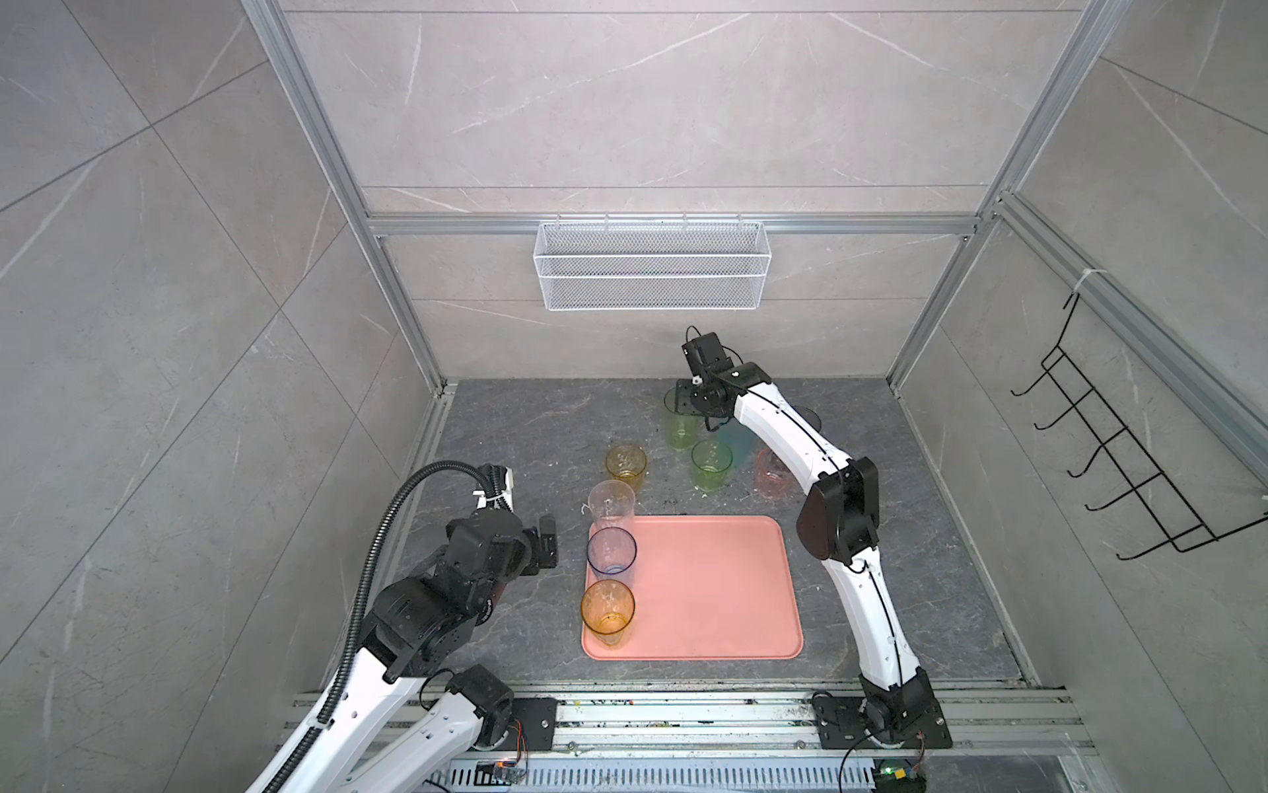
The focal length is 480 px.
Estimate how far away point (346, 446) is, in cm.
89.5
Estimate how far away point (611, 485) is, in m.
0.870
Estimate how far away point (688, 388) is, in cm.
91.1
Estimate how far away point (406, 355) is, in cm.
114.5
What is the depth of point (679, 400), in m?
0.909
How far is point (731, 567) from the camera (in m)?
0.915
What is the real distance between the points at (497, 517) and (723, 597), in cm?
52.6
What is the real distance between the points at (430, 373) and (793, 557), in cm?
96.5
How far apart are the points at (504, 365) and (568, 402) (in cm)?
20.0
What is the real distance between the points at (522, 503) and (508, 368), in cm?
40.2
